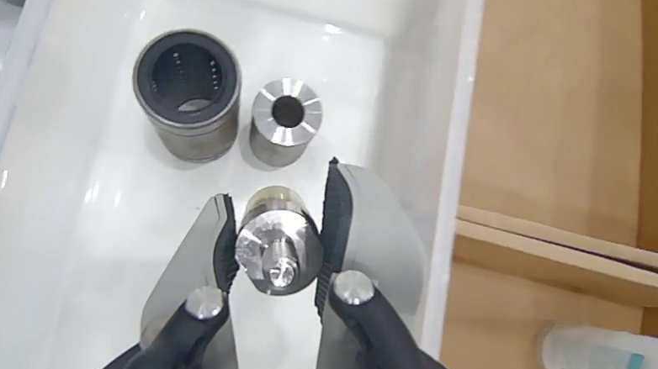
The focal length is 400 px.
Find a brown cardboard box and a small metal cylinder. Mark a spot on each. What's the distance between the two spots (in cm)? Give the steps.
Brown cardboard box: pixel (646, 177), depth: about 29.1 cm
Small metal cylinder: pixel (287, 110), depth: about 22.2 cm
Offset in the image plane: about 27.4 cm
Depth offset = 29.1 - 22.2 = 6.9 cm
Distance = sqrt(offset in the image plane^2 + depth offset^2) = sqrt(27.4^2 + 6.9^2) = 28.3 cm
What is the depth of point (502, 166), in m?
0.282
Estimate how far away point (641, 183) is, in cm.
29.3
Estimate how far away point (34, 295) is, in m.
0.224
